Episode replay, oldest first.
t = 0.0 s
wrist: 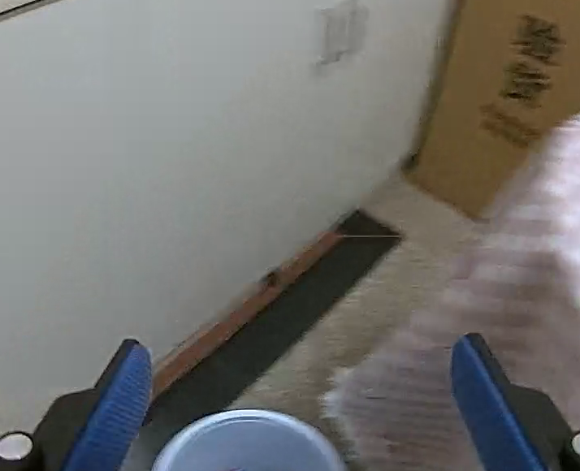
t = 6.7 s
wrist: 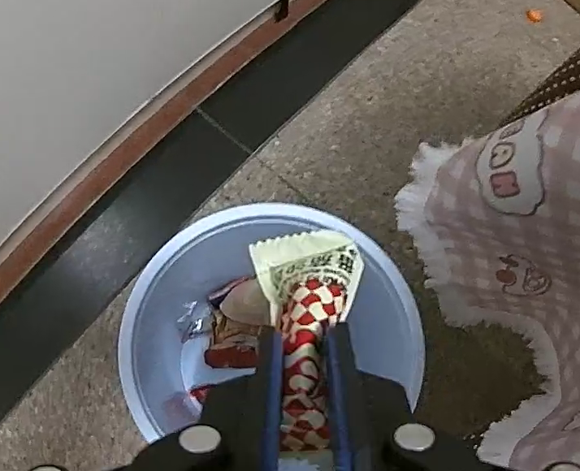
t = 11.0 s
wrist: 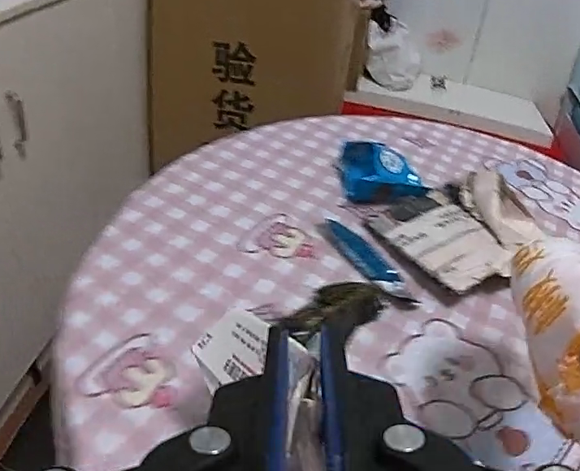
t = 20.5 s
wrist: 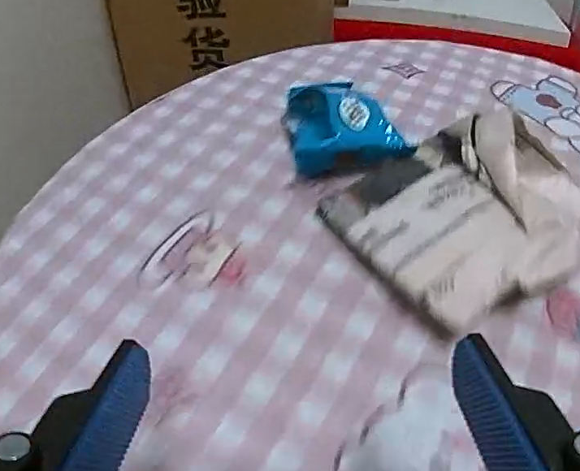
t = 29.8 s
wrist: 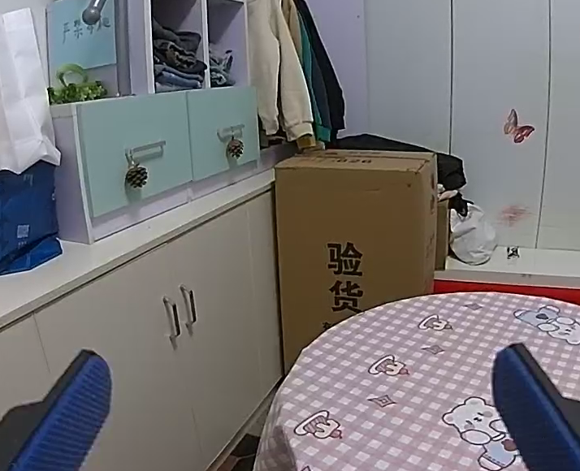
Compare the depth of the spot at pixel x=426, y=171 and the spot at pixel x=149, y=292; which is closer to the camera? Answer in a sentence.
The spot at pixel x=149, y=292 is nearer.
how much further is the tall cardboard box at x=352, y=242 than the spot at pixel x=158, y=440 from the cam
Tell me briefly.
By about 37.0 cm.
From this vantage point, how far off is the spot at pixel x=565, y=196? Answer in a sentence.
I'd say 180.2 cm.
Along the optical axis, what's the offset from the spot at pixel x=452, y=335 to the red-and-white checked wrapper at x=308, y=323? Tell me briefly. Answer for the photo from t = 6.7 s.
Just about -53.9 cm.
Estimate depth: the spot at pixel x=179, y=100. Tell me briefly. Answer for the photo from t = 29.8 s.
Estimated at 120.6 cm.
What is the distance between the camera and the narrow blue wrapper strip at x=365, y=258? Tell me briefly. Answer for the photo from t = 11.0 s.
Maybe 34.9 cm.
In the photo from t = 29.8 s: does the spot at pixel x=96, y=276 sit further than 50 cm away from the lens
yep
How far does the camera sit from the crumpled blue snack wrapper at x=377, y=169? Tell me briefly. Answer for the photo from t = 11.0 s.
Somewhere near 40.1 cm.
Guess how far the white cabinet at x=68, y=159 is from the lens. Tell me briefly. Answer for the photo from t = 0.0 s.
About 50.5 cm from the camera.
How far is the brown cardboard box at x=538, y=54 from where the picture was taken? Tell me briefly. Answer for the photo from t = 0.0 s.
Looks like 100.9 cm.
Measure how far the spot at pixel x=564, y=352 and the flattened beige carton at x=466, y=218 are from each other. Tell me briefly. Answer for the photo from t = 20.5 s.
Best guess: 8.4 cm.
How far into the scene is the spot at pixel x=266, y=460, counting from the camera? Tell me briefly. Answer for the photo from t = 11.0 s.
Approximately 8.0 cm.
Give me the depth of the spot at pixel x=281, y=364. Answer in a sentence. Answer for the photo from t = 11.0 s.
It's roughly 10.7 cm from the lens.
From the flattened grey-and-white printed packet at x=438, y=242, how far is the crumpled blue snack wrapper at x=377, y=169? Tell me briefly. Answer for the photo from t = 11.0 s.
Just about 8.4 cm.
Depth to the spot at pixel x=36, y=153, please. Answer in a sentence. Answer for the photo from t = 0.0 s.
I'd estimate 46.5 cm.
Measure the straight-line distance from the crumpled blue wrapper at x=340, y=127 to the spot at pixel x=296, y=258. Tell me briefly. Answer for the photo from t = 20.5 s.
About 8.0 cm.
